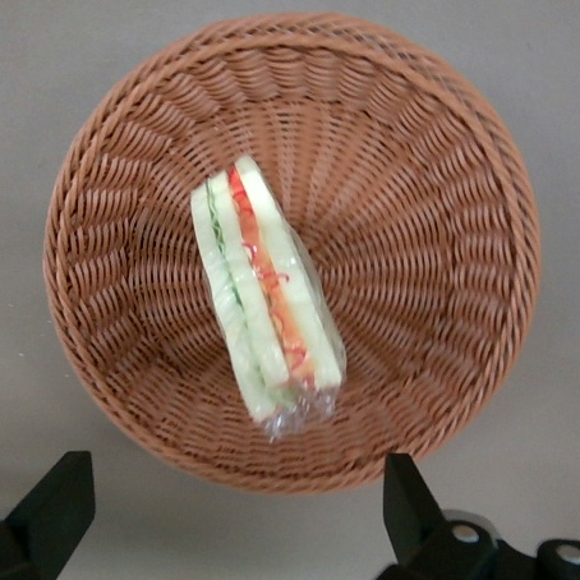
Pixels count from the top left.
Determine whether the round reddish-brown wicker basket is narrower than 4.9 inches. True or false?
false
